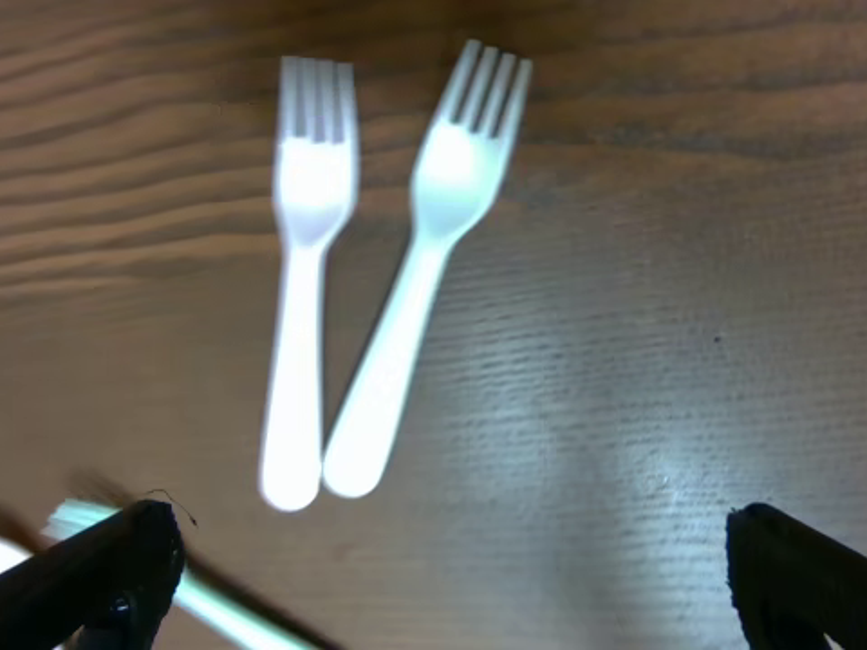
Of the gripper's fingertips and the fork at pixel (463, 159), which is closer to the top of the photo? The fork at pixel (463, 159)
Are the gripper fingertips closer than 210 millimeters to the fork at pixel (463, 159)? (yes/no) Yes
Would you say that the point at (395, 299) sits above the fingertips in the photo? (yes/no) Yes
